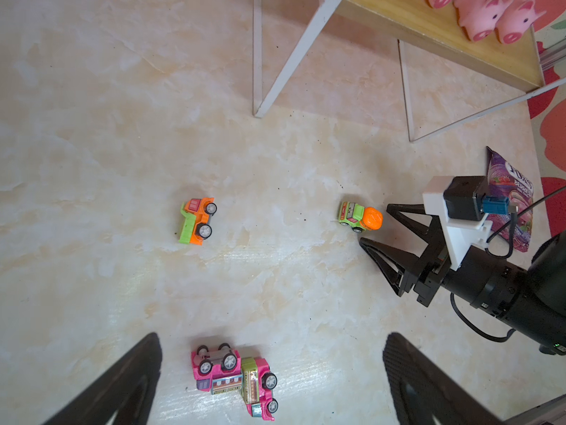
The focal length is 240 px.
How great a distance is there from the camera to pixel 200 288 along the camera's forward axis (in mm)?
253

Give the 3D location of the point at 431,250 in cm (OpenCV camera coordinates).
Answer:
(17.0, 4.0, 28.1)

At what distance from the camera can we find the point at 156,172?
0.816ft

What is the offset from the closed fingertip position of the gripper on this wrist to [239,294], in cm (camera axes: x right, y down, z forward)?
(-4.5, 3.7, 17.3)

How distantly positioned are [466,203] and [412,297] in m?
0.20

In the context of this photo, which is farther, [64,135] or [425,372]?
[64,135]

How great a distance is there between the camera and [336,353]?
0.31 m

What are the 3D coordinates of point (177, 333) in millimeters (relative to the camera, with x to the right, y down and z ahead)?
(-107, 114, 238)

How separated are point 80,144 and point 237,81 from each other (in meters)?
0.19

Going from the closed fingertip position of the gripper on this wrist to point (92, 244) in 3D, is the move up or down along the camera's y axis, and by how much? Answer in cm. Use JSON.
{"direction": "up", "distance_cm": 2.1}

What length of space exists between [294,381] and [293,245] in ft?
0.48

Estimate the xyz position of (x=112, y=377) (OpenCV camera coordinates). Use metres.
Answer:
(-0.050, 0.045, 0.069)

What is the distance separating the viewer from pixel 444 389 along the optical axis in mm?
68

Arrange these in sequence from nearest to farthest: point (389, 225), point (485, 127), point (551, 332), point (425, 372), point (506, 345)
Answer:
point (425, 372) → point (551, 332) → point (389, 225) → point (506, 345) → point (485, 127)

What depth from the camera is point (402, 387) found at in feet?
0.28

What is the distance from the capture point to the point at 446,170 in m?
0.45

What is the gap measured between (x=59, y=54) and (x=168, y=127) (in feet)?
0.38

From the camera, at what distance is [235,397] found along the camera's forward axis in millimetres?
253

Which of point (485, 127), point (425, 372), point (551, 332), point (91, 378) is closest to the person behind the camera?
point (425, 372)

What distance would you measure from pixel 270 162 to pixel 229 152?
0.05m

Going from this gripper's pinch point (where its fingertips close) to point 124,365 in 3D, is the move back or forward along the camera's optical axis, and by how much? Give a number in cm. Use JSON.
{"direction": "back", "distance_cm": 2.2}

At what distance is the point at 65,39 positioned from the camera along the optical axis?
230mm

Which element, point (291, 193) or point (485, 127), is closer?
point (291, 193)

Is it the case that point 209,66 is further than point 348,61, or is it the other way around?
point 348,61

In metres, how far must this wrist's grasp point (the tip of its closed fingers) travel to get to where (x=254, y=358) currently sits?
0.20

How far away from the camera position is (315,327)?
301mm
